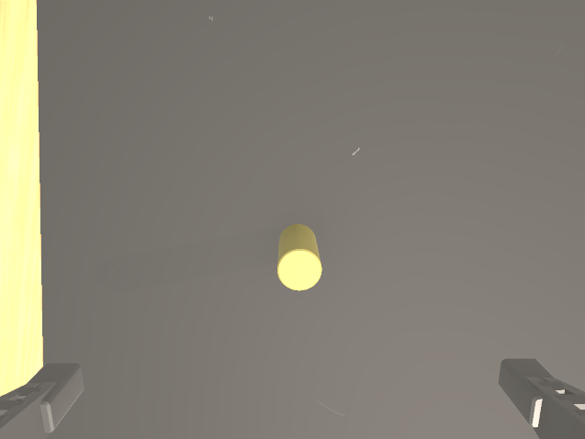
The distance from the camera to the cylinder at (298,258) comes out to 21.7 centimetres.
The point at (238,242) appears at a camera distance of 26.6 centimetres.
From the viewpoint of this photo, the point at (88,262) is 26.8 centimetres away.
